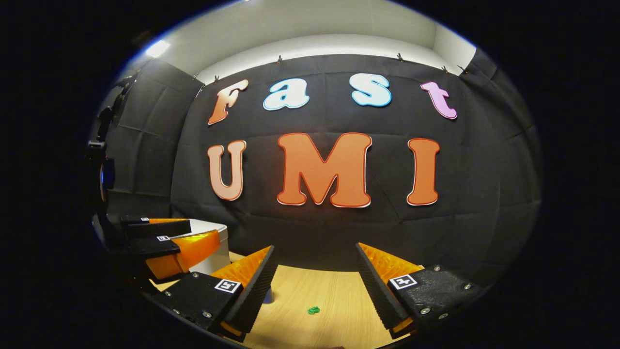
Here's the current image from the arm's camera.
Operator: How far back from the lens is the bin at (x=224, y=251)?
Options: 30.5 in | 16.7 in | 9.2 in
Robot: 16.7 in
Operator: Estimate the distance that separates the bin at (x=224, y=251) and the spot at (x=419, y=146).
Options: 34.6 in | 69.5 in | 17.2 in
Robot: 34.6 in
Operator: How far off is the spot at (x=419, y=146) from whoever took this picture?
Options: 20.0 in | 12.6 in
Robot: 20.0 in
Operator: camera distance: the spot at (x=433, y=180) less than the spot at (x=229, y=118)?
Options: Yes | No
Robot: Yes
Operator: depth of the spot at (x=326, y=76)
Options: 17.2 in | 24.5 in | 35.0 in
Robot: 24.5 in
